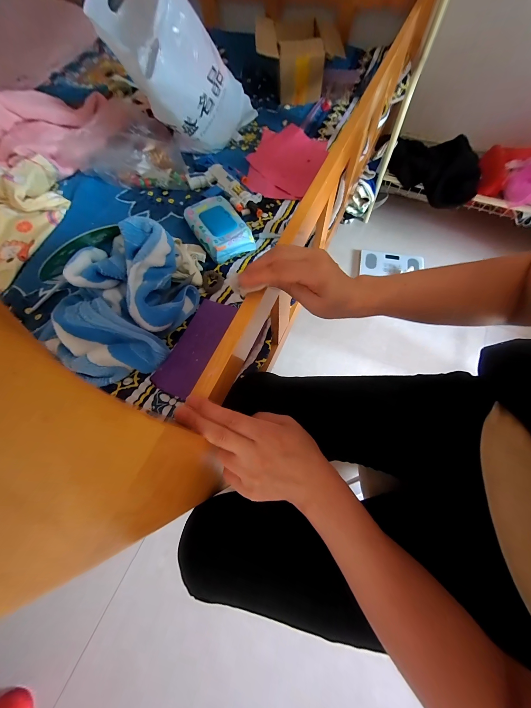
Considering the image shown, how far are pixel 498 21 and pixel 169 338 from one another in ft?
4.833

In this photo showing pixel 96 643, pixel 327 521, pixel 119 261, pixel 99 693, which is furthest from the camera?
pixel 96 643

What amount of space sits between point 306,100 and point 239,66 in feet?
1.024

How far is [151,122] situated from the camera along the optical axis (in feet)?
2.240

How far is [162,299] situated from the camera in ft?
1.518

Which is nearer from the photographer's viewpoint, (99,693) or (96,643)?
(99,693)

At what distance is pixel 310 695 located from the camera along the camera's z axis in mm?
878

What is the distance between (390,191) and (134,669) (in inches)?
77.93

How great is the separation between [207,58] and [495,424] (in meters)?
0.935

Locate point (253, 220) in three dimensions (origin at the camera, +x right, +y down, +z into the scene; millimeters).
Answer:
(-31, -346, 623)

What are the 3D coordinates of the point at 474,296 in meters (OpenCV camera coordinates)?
(0.242, -0.067, 0.278)

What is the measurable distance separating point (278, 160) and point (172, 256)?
509mm

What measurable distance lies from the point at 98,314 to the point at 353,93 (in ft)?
3.619

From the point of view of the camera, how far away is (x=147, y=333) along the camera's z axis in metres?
0.420

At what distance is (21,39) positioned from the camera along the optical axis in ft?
3.055

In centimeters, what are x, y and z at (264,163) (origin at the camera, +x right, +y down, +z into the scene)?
(-0.1, -54.8, 69.2)

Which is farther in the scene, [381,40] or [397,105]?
[381,40]

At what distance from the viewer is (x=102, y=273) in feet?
1.322

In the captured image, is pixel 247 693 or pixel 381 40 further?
pixel 381 40

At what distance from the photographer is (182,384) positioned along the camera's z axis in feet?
1.362

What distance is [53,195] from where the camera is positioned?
0.668 meters

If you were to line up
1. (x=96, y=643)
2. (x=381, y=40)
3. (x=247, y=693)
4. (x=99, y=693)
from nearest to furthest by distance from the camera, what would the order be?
(x=99, y=693), (x=96, y=643), (x=247, y=693), (x=381, y=40)

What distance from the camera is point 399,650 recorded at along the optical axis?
0.203 metres
